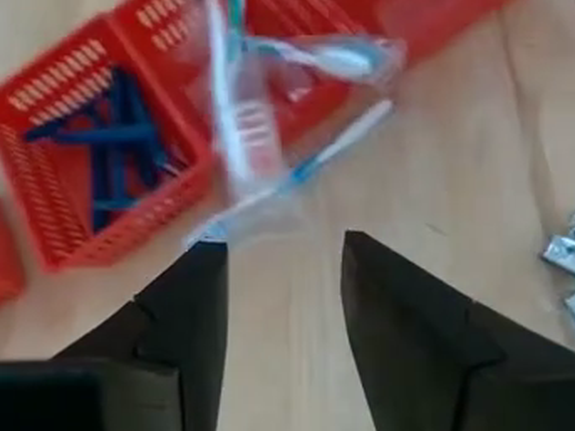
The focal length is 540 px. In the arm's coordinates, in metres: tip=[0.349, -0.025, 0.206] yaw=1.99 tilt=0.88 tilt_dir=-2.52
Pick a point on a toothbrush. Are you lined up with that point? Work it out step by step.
Toothbrush: at (356, 128)
Where the gripper would land, going straight down: (347, 380)
Gap right in the picture ≈ 0.021 m
Gap up in the picture ≈ 0.150 m
Picture right, in the arm's axes = (cos(yaw), sin(yaw)) = (cos(1.99), sin(1.99)) = (-0.407, 0.913)
Picture up, in the arm's axes = (-sin(yaw), cos(yaw)) = (-0.913, -0.407)
Move = gap right × picture right + gap up × picture up = 0.021 × (-0.407, 0.913) + 0.150 × (-0.913, -0.407) = (-0.145, -0.042) m
New position = tip + move = (0.349, -0.025) + (-0.145, -0.042) = (0.204, -0.067) m
Length of the move = √((-0.145)² + (-0.042)²) = 0.151 m
Lined up (within 0.02 m)? 0.151 ≥ 0.02, so no
